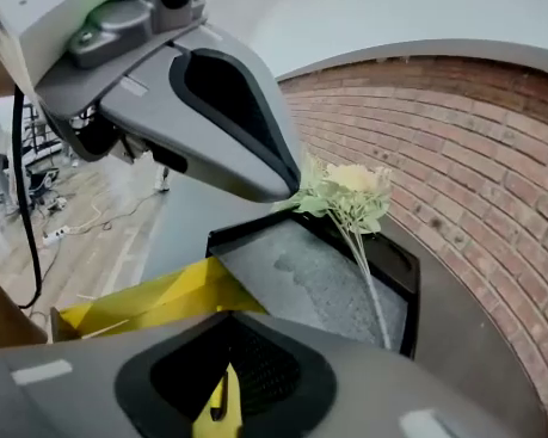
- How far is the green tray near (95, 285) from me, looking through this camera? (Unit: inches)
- This image doesn't seem to have a green tray in it.
- How far does the camera sit from the point at (208, 118)? (Unit: inches)
- Somewhere near 3.4 inches.
- depth from camera for the yellow box near (153, 296)
(Unit: inches)
- About 5.4 inches from the camera.
- What depth would a depth sensor at the camera report for the point at (87, 109)? (Unit: inches)
- It's about 2.1 inches away.
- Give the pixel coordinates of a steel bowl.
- I don't see a steel bowl.
